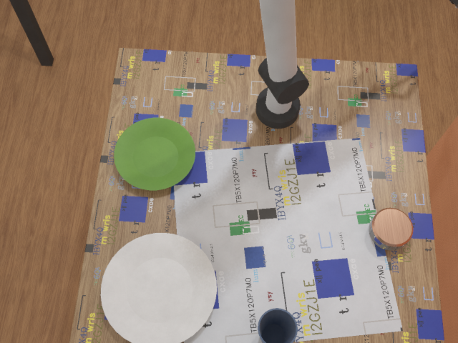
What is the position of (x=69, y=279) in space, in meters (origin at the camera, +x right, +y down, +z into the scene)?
(-0.581, 0.396, 2.047)

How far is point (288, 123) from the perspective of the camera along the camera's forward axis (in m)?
1.264

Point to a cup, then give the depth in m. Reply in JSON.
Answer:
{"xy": [277, 326], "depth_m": 1.094}

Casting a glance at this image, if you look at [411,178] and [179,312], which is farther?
[411,178]

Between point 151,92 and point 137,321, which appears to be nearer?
point 137,321

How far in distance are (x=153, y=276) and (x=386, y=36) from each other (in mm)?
1837

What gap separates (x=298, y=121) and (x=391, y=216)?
0.998ft

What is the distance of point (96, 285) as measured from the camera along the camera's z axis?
3.696 feet

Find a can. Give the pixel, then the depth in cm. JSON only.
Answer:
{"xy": [391, 229], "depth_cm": 114.9}

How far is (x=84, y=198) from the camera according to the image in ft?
7.153

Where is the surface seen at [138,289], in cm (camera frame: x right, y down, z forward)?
(-18.1, 23.7, 112.0)

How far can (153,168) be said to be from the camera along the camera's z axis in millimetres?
1230

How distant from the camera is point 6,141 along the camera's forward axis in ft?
7.473

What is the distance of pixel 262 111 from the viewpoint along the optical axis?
1261 millimetres

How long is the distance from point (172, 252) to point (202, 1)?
68.22 inches

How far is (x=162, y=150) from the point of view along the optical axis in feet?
4.100

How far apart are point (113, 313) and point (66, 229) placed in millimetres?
1110

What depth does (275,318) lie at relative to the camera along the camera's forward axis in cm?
106.5

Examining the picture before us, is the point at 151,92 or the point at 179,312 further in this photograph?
the point at 151,92
